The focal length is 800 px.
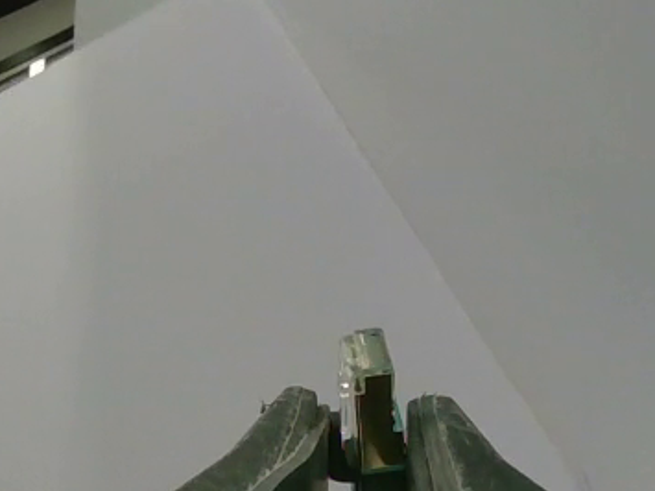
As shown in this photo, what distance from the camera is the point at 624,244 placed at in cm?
68.4

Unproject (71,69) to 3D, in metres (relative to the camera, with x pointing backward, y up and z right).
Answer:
(-0.913, 0.192, -0.279)

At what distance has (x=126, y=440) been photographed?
873mm

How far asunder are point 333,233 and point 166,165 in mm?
206

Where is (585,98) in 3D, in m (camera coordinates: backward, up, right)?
(-0.625, 0.115, 0.203)

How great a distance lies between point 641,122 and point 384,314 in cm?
45.6

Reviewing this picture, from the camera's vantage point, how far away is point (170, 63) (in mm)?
942

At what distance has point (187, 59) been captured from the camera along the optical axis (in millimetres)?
947

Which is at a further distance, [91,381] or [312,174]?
[312,174]

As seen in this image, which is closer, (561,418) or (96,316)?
(96,316)

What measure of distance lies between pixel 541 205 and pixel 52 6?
12.412 ft

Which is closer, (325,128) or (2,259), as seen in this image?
(2,259)

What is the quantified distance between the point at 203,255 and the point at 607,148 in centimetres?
47.3

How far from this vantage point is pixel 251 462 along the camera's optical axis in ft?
0.33

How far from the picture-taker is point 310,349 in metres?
0.95

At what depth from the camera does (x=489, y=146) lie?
2.535ft

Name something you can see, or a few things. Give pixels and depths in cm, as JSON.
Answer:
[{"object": "plug", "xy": [364, 383], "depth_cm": 13.6}]

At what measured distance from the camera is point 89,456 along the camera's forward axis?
860mm
